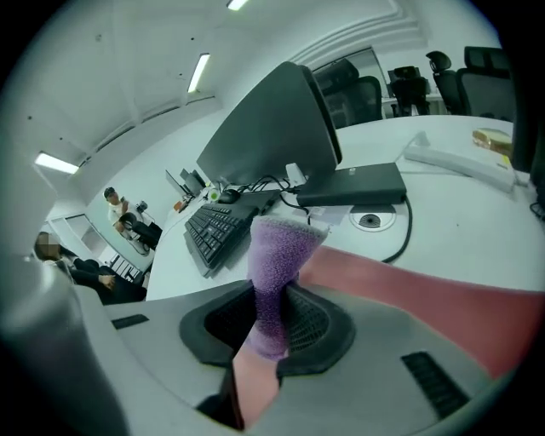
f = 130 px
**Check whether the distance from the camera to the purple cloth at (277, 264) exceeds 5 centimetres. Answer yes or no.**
Yes

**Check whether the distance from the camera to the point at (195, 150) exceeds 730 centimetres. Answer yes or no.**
No

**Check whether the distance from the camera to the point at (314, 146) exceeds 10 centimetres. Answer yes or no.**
Yes

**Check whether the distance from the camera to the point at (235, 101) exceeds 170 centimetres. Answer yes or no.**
Yes

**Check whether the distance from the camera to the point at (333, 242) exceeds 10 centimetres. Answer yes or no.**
Yes

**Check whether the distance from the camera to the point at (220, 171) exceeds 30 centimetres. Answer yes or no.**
Yes

